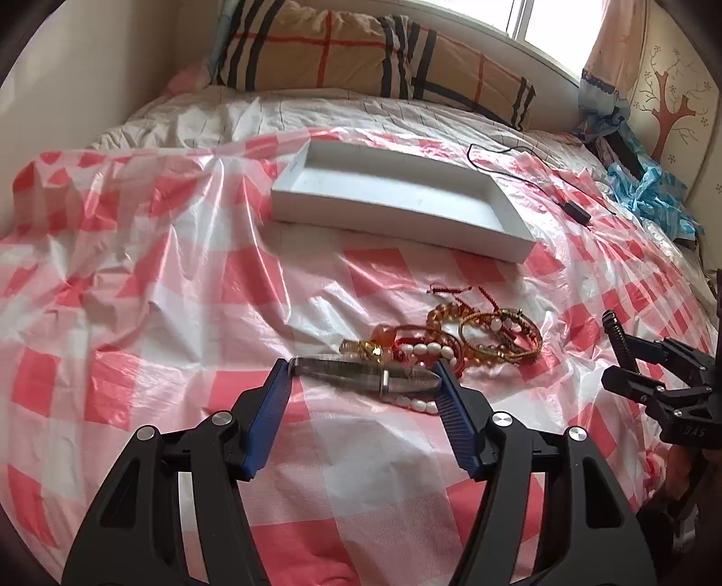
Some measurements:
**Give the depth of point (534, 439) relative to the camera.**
6.2 centimetres

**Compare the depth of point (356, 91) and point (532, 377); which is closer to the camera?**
point (532, 377)

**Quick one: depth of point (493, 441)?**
6.5 centimetres

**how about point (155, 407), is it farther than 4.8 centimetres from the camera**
yes

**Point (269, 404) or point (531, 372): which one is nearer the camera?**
point (269, 404)

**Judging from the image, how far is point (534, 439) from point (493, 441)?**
1.4 centimetres

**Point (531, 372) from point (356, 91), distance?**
87.2 centimetres

